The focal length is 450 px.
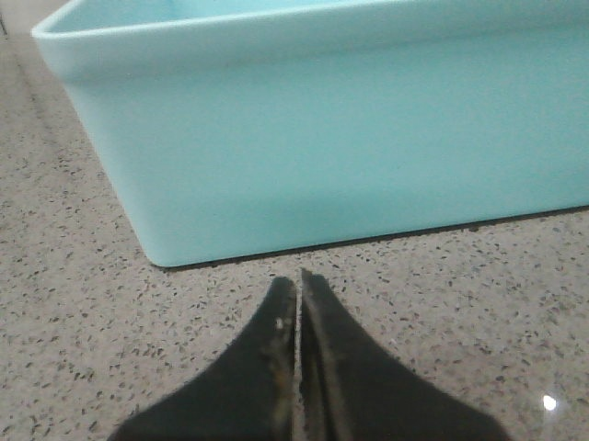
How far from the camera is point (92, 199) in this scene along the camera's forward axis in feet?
0.825

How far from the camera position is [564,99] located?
170 mm

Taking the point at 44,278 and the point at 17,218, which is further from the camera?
the point at 17,218

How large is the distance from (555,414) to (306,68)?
0.131 m

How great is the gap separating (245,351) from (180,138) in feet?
0.322

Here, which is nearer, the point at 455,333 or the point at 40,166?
the point at 455,333

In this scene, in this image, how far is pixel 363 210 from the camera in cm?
18.9

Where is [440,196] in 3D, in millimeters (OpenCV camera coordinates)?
(61, -2, 190)

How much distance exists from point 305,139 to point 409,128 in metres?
0.039

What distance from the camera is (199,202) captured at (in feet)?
0.568

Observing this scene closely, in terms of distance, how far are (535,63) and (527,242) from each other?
78 mm

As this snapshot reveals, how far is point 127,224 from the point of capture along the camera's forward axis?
0.229 meters

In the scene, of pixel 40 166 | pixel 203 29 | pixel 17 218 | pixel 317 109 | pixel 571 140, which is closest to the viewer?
pixel 203 29

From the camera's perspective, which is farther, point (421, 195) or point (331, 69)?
point (421, 195)

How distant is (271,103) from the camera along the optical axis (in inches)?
6.02

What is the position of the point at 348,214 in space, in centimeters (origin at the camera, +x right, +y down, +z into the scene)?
(2.2, 0.5, 18.8)

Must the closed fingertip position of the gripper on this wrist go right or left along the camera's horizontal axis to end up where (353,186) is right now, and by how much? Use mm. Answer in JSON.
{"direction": "right", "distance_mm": 24}

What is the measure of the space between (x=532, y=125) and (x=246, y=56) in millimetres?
112

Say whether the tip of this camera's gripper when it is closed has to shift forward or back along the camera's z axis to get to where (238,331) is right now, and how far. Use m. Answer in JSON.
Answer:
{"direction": "forward", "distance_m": 0.053}

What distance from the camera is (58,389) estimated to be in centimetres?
15.5

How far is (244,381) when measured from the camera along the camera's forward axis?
0.065 m

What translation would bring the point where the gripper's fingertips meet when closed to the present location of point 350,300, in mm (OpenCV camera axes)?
(22, 6, 62)

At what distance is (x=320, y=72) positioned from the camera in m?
0.149

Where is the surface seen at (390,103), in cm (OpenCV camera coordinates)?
(3.4, -3.5, 16.0)

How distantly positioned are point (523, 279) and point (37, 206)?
0.797 ft

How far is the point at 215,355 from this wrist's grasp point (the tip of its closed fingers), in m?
0.057

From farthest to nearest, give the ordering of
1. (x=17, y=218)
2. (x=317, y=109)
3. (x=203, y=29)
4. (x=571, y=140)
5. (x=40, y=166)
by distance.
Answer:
1. (x=40, y=166)
2. (x=17, y=218)
3. (x=571, y=140)
4. (x=317, y=109)
5. (x=203, y=29)
